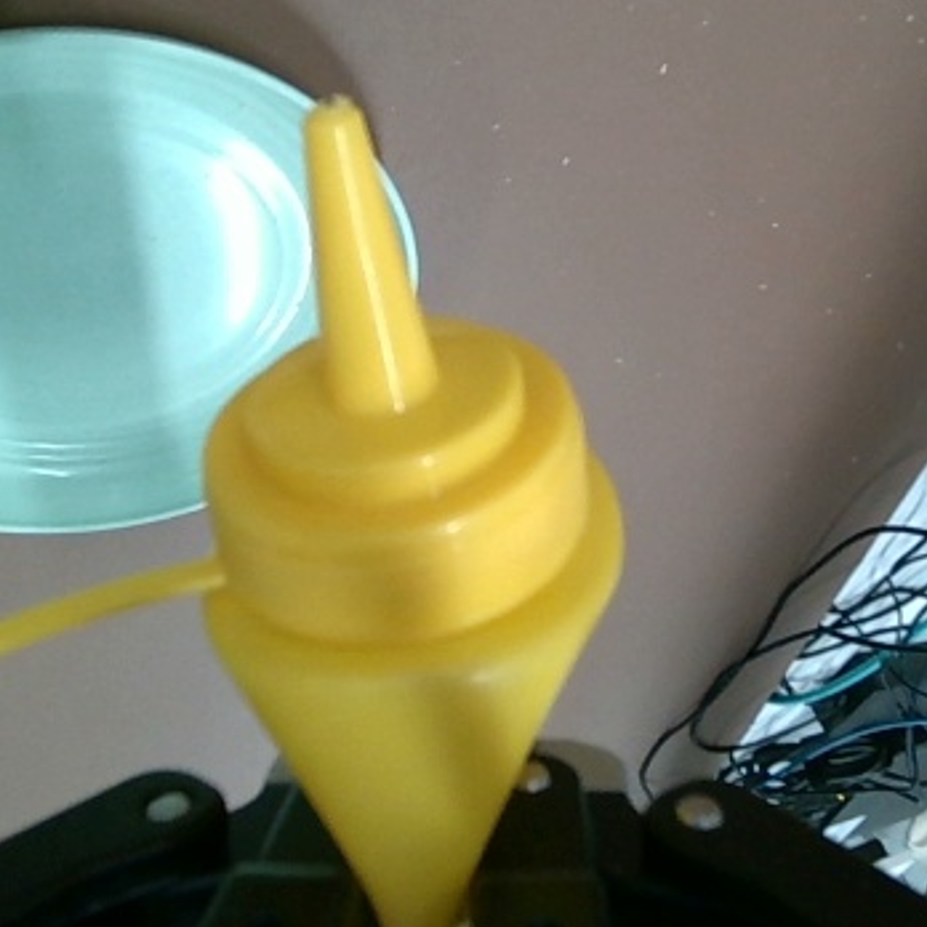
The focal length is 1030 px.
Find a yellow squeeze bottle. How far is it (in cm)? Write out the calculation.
Position in the image: (416, 520)
Endpoints: (207, 479), (606, 603)
Size in the image = √((606 − 207)² + (603 − 479)²) = 418 px
Real size ≈ 4.6 cm
Depth = focal length × real size / size in the image = 1030 × 4.6 / 418 = 11.3 cm
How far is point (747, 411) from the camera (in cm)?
53.5
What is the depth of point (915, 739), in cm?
91.4
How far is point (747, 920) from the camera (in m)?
0.098
